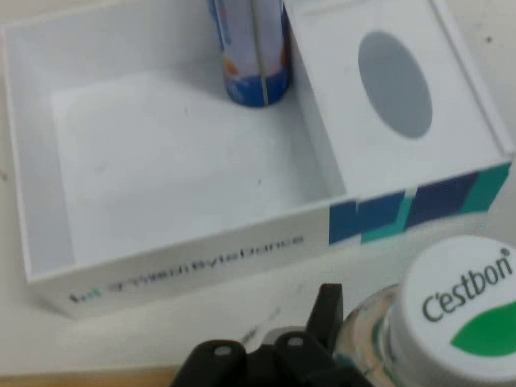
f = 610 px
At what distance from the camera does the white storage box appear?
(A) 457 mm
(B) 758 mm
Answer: A
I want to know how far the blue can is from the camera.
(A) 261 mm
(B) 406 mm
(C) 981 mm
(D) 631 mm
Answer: B
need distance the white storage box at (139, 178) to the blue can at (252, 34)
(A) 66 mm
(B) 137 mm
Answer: B
